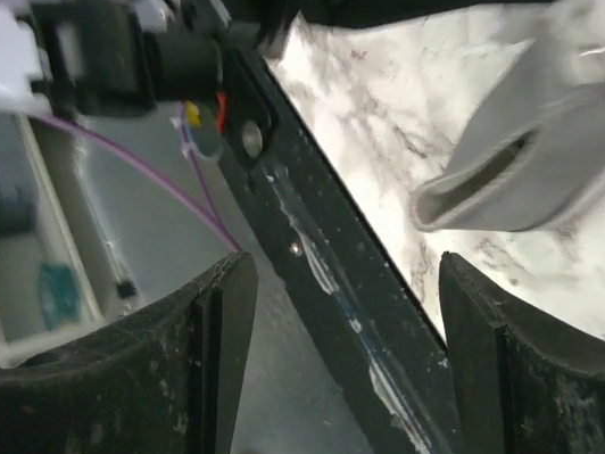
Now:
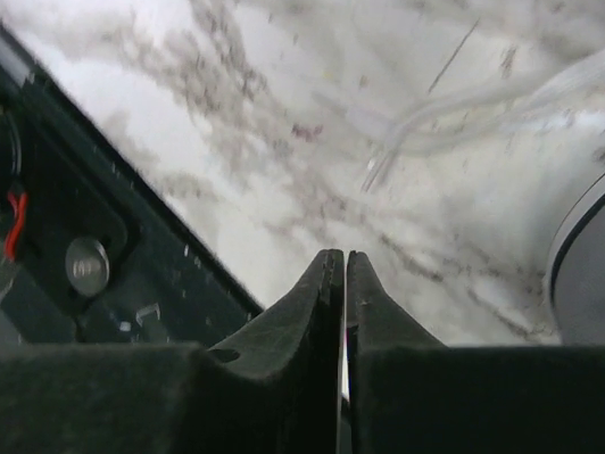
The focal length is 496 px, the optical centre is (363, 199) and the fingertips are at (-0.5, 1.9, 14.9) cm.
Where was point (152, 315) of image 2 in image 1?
[284, 172]
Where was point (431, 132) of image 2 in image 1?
[422, 54]
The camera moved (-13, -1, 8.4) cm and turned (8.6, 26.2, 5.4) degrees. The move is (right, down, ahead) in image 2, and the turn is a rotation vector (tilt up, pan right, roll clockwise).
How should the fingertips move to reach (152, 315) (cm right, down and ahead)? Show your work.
In image 1: (284, 172)
Lens distortion: small
With the camera's turn undone = (284, 172) rotated by (-8.6, -26.2, -5.4) degrees = (12, 272)
Parallax in x = 12 − 152 = -140 px
Pixels from centre = 12 − 363 = -351 px
Depth = (focal length × move right − pixels from centre × move ahead) ÷ parallax = (496 × (-13) − (-351) × 8.4) ÷ (-140) = (-6448 − (-2948.4)) ÷ (-140) = -3499.6 ÷ (-140) = 25.0 cm
Right of the camera = (x − centre x) × depth ÷ focal length = (152 − 363) × 25.0 ÷ 496 = -10.6 cm
Down from the camera = (y − centre y) × depth ÷ focal length = (315 − 199) × 25.0 ÷ 496 = 5.8 cm
From the fingertips = (right, down, depth) − fingertips = (-10.6, 5.8, 25.0) − (-0.5, 1.9, 14.9) = (-10.1, 3.9, 10.1) cm
Is that point where the fingertips would close? no
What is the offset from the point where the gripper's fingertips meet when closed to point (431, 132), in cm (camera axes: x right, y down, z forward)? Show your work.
In image 1: (422, 54)
Lens distortion: small
With the camera's turn undone = (422, 54) rotated by (-8.6, -26.2, -5.4) degrees = (179, 133)
Parallax in x = 179 − 431 = -252 px
Pixels from centre = 179 − 363 = -184 px
Depth = (focal length × move right − pixels from centre × move ahead) ÷ parallax = (496 × (-13) − (-184) × 8.4) ÷ (-252) = (-6448 − (-1545.6)) ÷ (-252) = -4902.4 ÷ (-252) = 19.5 cm
Right of the camera = (x − centre x) × depth ÷ focal length = (431 − 363) × 19.5 ÷ 496 = 2.7 cm
Down from the camera = (y − centre y) × depth ÷ focal length = (132 − 199) × 19.5 ÷ 496 = -2.6 cm
From the fingertips = (right, down, depth) − fingertips = (2.7, -2.6, 19.5) − (-0.5, 1.9, 14.9) = (3.2, -4.5, 4.6) cm
Is that point where the fingertips would close? no
